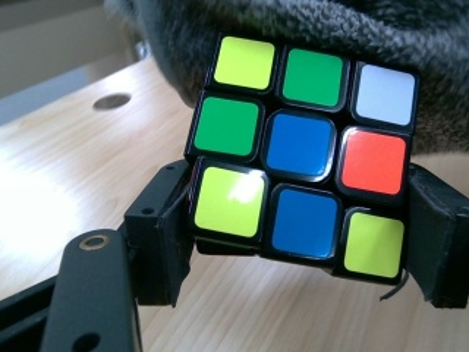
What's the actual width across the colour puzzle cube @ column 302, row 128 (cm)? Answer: 5.8 centimetres
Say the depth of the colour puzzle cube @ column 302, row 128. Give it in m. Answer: 0.084 metres
